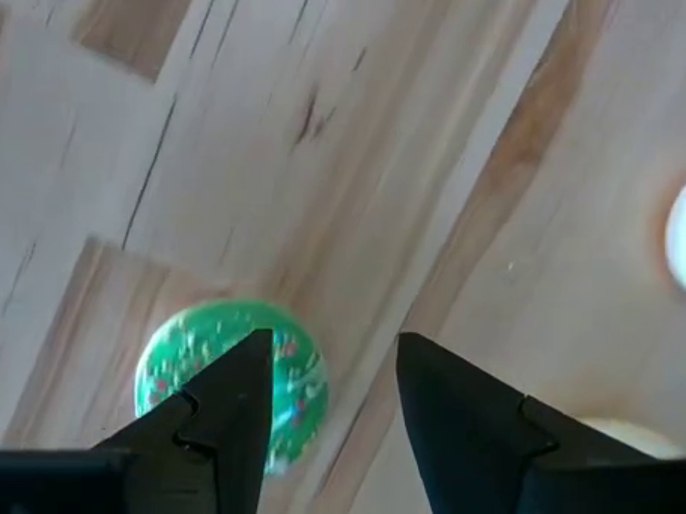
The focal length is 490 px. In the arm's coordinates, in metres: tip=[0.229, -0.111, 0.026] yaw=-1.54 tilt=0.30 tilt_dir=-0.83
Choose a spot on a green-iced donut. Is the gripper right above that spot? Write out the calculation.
Green-iced donut: at (209, 326)
Where the gripper would land: (311, 321)
Error right in the image ≈ -0.029 m
Error up in the image ≈ 0.003 m
Image right, in the arm's axes = (cos(yaw), sin(yaw)) = (cos(-1.54), sin(-1.54)) = (0.031, -1.000)
Image up, in the arm's axes = (-sin(yaw), cos(yaw)) = (1.000, 0.031)
Move = error right × image right + error up × image up = -0.029 × (0.031, -1.000) + 0.003 × (1.000, 0.031) = (0.002, 0.029) m
Goal = tip + move = (0.229, -0.111) + (0.002, 0.029) = (0.231, -0.082) m
Length of the move = √(0.002² + 0.029²) = 0.029 m
Lined up (within 0.02 m)? 0.029 ≥ 0.02, so no
